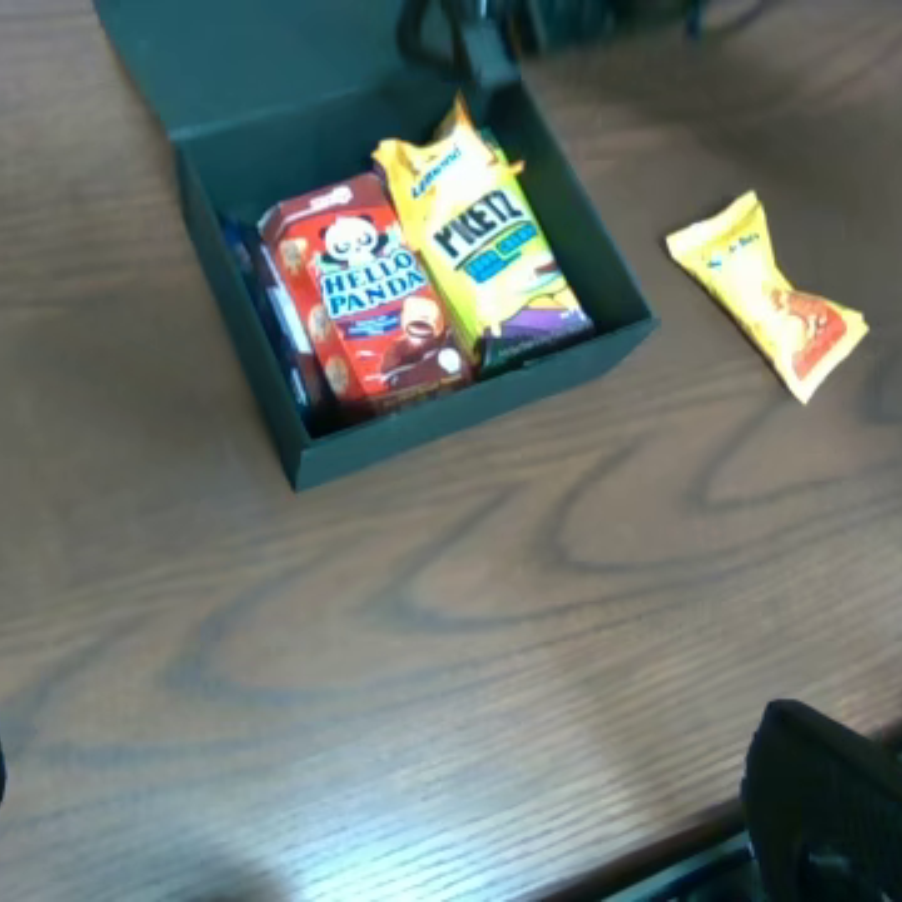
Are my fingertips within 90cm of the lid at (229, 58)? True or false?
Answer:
True.
